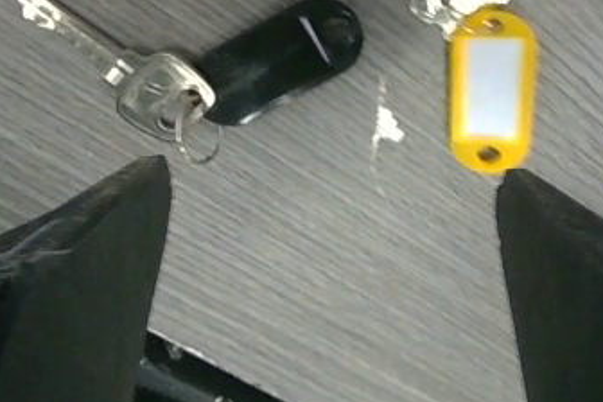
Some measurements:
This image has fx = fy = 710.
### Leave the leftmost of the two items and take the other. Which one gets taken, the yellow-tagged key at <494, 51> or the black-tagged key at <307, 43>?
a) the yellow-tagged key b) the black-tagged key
a

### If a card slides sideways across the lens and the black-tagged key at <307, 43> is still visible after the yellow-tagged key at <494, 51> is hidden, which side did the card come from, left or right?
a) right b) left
a

